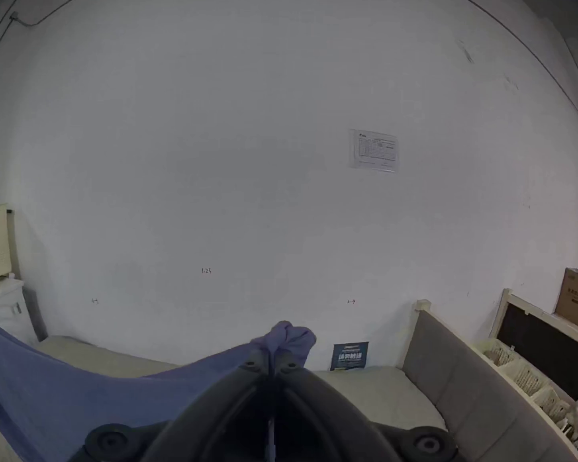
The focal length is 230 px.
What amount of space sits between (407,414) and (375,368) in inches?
13.20

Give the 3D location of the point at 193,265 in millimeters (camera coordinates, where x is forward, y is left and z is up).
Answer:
(847, 382, -135)

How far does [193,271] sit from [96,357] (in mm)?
744

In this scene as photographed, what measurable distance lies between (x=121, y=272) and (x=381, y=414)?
1.23m

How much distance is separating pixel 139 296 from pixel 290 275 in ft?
2.25

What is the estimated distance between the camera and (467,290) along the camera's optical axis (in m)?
0.97

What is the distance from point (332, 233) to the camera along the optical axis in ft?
2.89

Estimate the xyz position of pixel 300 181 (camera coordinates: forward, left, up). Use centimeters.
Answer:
(85.2, -4.3, 18.9)

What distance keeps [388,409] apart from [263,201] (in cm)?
93.7

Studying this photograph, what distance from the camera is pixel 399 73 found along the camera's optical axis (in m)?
0.83

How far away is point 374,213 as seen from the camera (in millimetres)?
886

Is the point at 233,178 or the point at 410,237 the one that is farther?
the point at 410,237

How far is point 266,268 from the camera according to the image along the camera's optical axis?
34.34 inches

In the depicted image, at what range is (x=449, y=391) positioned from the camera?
0.53 m

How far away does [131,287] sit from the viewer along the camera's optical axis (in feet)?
2.73

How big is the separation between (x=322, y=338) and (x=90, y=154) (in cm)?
138.6

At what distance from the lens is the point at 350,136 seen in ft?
2.78

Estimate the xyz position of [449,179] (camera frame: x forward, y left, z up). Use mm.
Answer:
(896, -766, 264)

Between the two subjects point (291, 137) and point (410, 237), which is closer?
point (291, 137)

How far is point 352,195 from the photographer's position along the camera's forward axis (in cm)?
87.2
